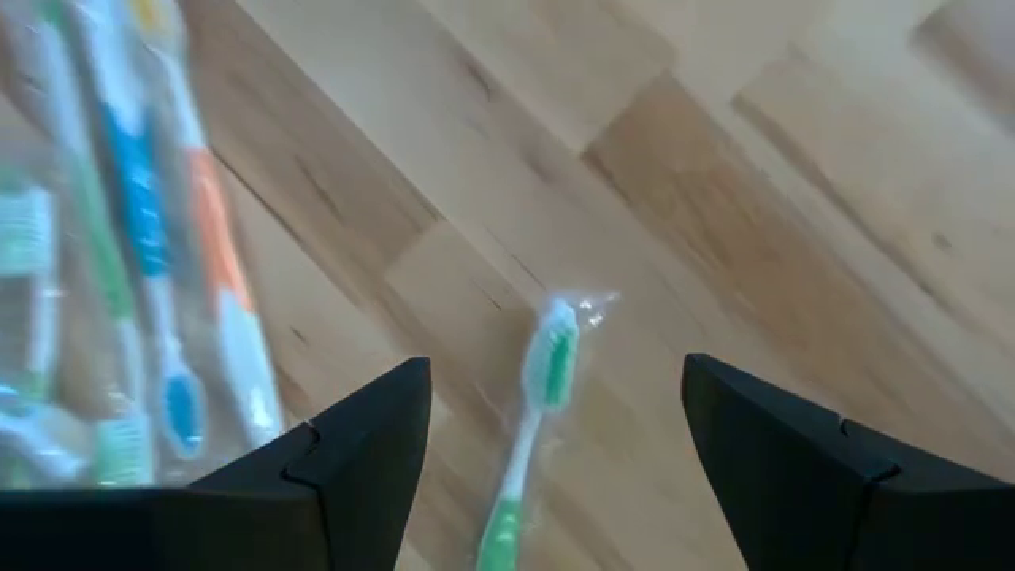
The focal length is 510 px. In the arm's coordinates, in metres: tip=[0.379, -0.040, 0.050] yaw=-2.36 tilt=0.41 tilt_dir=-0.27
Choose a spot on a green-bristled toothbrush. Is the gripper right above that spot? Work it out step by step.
Green-bristled toothbrush: pixel (551, 356)
Going straight down, the gripper lands at: (586, 341)
Error right in the image ≈ -0.011 m
Error up in the image ≈ -0.004 m
Image right, in the arm's axes = (cos(yaw), sin(yaw)) = (cos(-2.36), sin(-2.36)) = (-0.710, -0.704)
Image up, in the arm's axes = (-sin(yaw), cos(yaw)) = (0.704, -0.710)
Move = error right * image right + error up * image up = -0.011 * (-0.710, -0.704) + (-0.004) * (0.704, -0.710) = (0.005, 0.011) m
Target = tip + move = (0.379, -0.040) + (0.005, 0.011) = (0.384, -0.029) m
Distance to move = sqrt(0.005^2 + 0.011^2) = 0.012 m
Lined up (within 0.02 m)? 0.012 < 0.02, so yes
